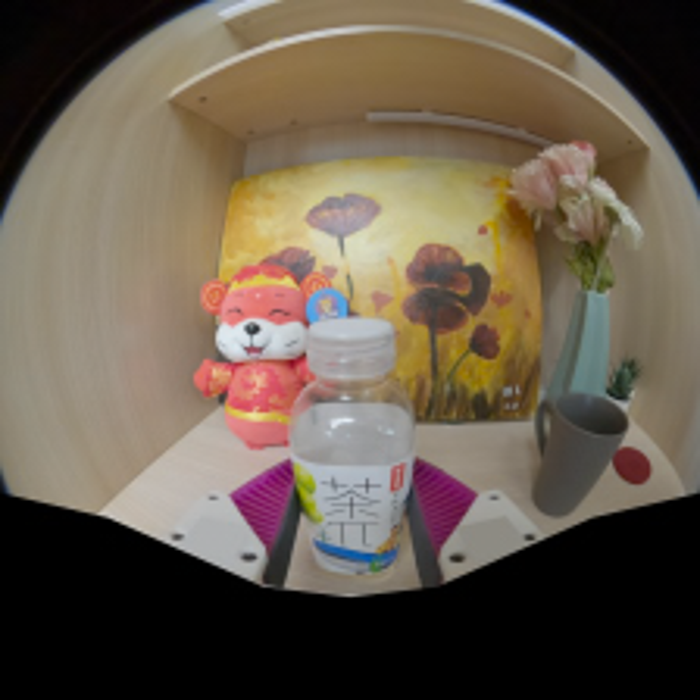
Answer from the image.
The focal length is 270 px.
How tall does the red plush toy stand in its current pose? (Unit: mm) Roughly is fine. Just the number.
211

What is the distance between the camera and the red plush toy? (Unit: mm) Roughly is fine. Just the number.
276

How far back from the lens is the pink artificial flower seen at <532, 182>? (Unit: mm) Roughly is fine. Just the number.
223

